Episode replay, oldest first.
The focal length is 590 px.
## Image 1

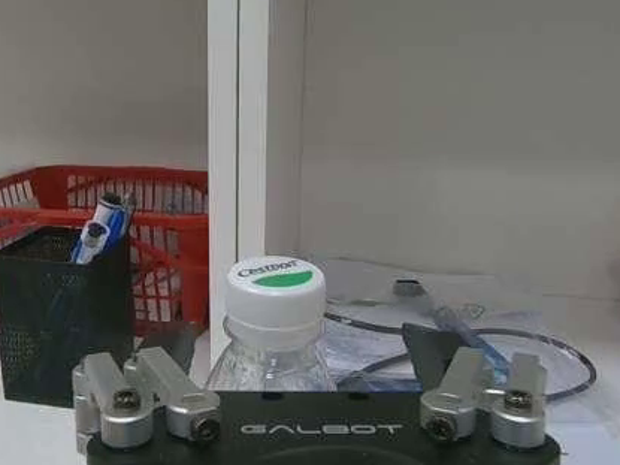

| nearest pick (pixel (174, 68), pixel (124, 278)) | pixel (124, 278) |
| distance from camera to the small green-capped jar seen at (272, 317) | 17.9 centimeters |
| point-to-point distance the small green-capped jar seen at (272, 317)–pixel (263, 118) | 21.1 centimeters |
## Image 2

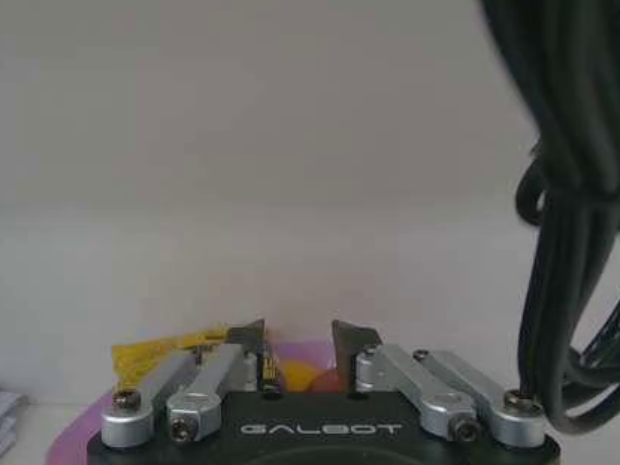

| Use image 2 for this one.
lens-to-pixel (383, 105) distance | 36.5 centimeters |
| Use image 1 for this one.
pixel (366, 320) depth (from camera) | 47.4 centimeters |
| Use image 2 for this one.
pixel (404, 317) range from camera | 41.0 centimeters |
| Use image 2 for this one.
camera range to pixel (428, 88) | 35.9 centimeters |
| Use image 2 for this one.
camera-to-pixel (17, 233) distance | 40.9 centimeters |
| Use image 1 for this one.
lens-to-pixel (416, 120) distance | 59.3 centimeters |
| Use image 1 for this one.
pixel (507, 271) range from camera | 63.4 centimeters |
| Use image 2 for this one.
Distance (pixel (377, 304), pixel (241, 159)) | 13.7 centimeters |
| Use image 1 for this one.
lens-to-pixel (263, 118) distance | 36.5 centimeters |
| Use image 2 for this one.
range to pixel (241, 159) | 38.4 centimeters |
